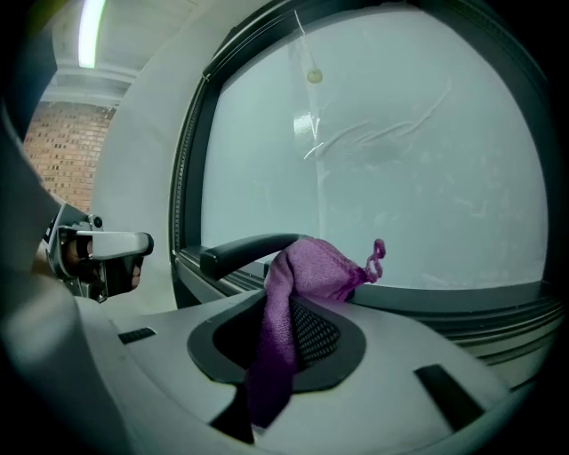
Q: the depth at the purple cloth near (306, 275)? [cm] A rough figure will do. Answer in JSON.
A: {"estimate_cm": 10}
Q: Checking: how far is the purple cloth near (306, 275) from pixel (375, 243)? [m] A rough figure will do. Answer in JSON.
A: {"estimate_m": 0.10}
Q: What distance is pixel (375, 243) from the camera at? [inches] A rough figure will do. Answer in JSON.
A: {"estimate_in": 6}
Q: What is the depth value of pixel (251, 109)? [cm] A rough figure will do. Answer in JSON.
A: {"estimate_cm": 27}
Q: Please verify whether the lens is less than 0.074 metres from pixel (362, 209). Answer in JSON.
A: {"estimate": false}
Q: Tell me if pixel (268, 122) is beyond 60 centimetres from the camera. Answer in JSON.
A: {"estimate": false}
